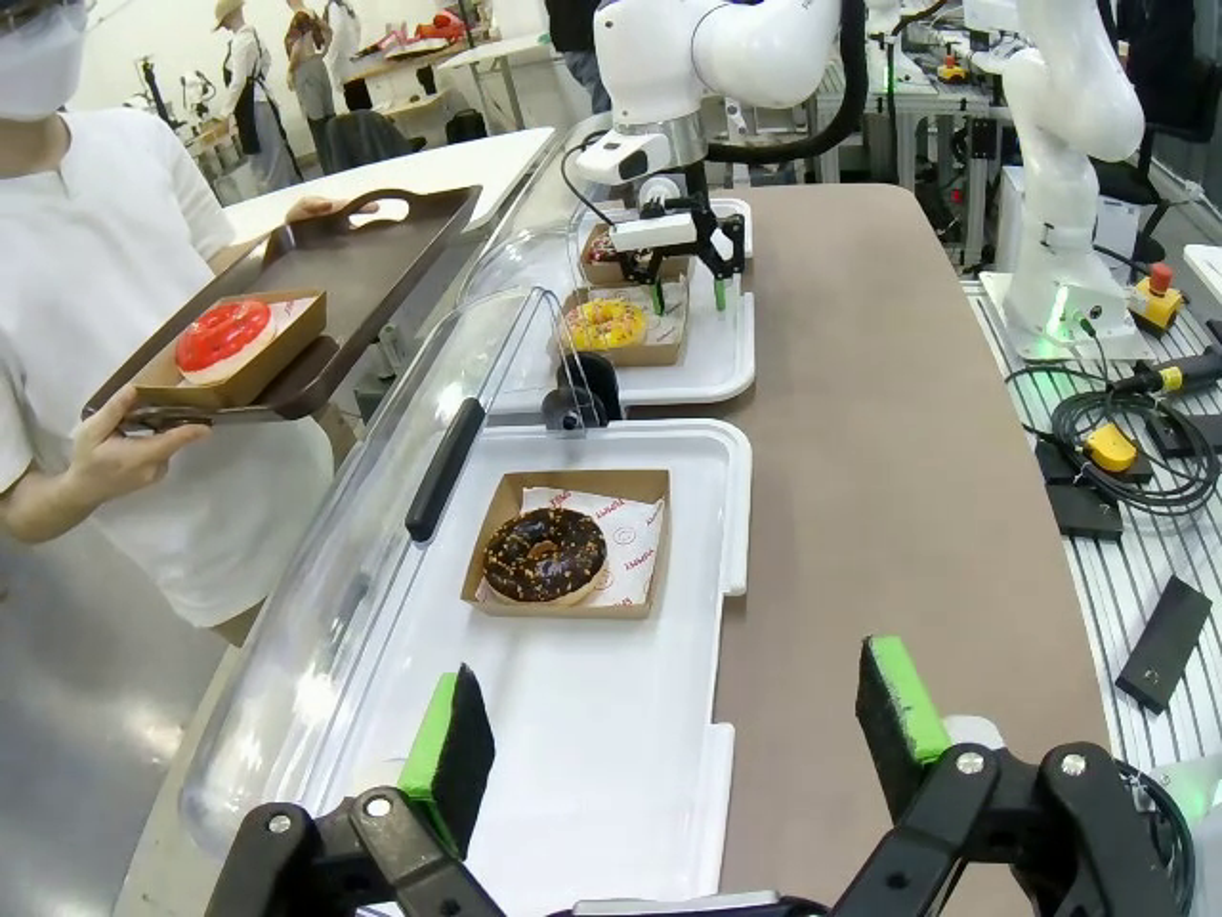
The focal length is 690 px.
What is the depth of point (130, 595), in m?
1.92
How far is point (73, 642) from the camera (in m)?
1.80
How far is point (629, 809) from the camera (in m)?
0.38
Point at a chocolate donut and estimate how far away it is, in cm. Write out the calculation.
Position in the image: (545, 558)
Opposite edges: (485, 556), (606, 556)
Span in the image = 606 - 485 = 121 px
Actual span ≈ 9.0 cm
Distance from the camera = focal length × actual span / span in the image = 690 × 9.0 / 121 = 51.3 cm
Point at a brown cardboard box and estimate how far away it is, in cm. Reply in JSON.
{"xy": [631, 486], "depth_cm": 55.8}
